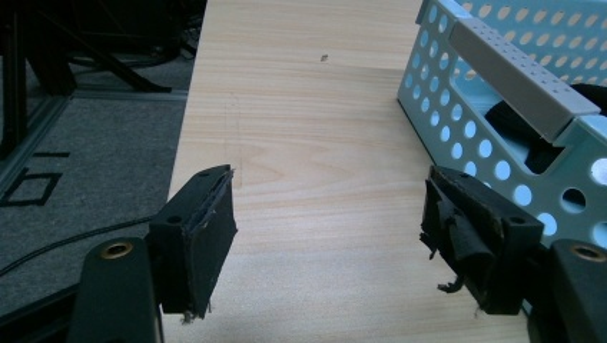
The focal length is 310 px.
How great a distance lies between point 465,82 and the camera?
0.252m

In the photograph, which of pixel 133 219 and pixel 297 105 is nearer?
pixel 297 105

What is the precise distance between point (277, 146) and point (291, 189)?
0.036 meters

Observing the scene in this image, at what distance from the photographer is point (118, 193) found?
93.1 cm

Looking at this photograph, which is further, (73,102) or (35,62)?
(73,102)

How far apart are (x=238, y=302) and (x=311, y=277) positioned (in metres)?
0.033

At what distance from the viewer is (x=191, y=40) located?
157.4 cm

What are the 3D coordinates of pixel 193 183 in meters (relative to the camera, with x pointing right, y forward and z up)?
(-0.030, 0.086, -0.003)

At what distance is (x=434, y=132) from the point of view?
0.199 m

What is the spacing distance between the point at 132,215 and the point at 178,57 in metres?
0.910

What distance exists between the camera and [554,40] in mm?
238

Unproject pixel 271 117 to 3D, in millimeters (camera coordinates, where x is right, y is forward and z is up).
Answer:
(-22, 215, 37)

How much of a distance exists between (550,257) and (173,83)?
146.6 cm

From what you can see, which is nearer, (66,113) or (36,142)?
(36,142)

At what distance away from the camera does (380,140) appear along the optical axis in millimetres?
214

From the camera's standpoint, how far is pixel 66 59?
1.134m

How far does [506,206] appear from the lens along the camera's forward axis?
0.075m
